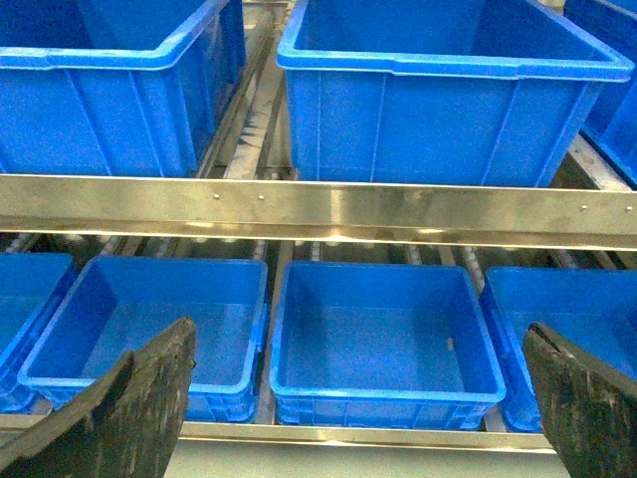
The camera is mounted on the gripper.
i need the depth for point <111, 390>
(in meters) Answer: 0.072 meters
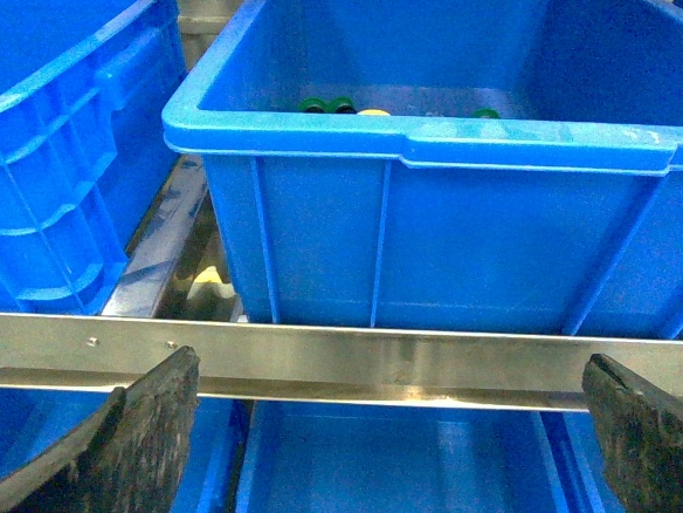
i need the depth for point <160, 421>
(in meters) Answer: 0.083 meters
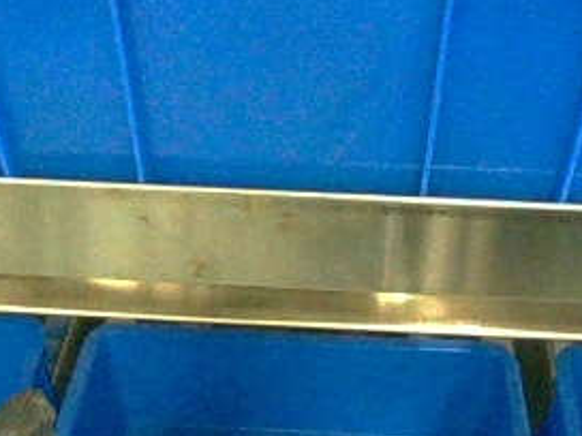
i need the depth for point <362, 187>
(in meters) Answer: 0.411 meters
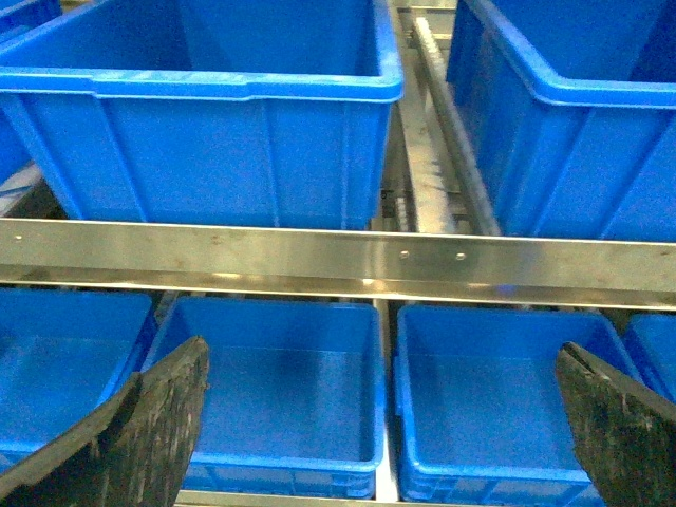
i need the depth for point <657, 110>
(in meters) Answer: 0.338 meters
